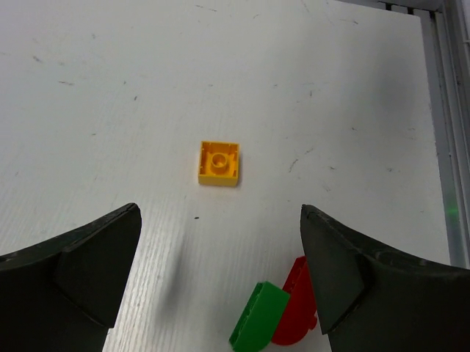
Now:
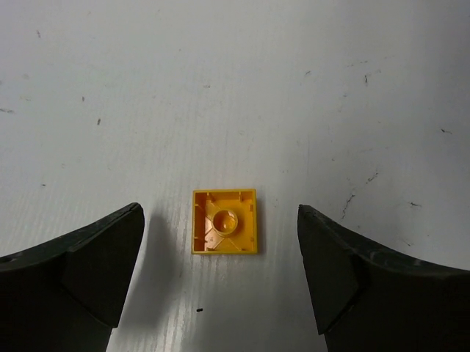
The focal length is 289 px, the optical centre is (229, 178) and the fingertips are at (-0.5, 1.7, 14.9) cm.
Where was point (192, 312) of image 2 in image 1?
[191, 218]
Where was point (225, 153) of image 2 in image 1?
[220, 127]
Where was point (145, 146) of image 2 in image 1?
[167, 117]
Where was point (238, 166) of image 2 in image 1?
[227, 135]
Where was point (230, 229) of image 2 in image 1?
[222, 165]
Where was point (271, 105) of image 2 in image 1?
[251, 102]
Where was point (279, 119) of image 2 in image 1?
[255, 110]
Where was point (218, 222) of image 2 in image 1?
[215, 160]
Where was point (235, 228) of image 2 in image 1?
[224, 165]
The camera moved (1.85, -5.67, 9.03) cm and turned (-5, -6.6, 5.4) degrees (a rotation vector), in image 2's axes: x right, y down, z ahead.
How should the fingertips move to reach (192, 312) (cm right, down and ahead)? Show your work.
Same point in image 1: (191, 218)
Lens distortion: small
With the camera's turn undone = (191, 218) rotated by (5, 6.6, -5.4) degrees = (227, 194)
Parallax in y = 194 - 312 = -118 px
Pixels from centre = 194 - 178 = 16 px
Depth = (focal length × move down - pixels from centre × move ahead) / parallax = (289 × (-5.67) - 16 × 9.03) / (-118) = (-1638.63 - 144.48) / (-118) = -1783.11 / (-118) = 15.1 cm
Right of the camera = (x - centre x) × depth / focal length = (192 - 229) × 15.1 / 289 = -1.9 cm
Down from the camera = (y - centre y) × depth / focal length = (312 - 178) × 15.1 / 289 = 7.0 cm
Offset = (right, down, depth) - fingertips = (-1.9, 7.0, 15.1) - (-0.5, 1.7, 14.9) = (-1.4, 5.3, 0.2) cm
Between the fingers? no
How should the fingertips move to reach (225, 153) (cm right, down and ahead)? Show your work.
Same point in image 1: (220, 127)
Lens distortion: small
With the camera's turn undone = (220, 127) rotated by (5, 6.6, -5.4) degrees = (247, 100)
Parallax in y = 100 - 153 = -53 px
Pixels from centre = 100 - 178 = -78 px
Depth = (focal length × move down - pixels from centre × move ahead) / parallax = (289 × (-5.67) - (-78) × 9.03) / (-53) = (-1638.63 - (-704.34)) / (-53) = -934.29 / (-53) = 17.6 cm
Right of the camera = (x - centre x) × depth / focal length = (225 - 229) × 17.6 / 289 = -0.2 cm
Down from the camera = (y - centre y) × depth / focal length = (153 - 178) × 17.6 / 289 = -1.5 cm
Offset = (right, down, depth) - fingertips = (-0.2, -1.5, 17.6) - (-0.5, 1.7, 14.9) = (0.3, -3.2, 2.7) cm
Between the fingers? no
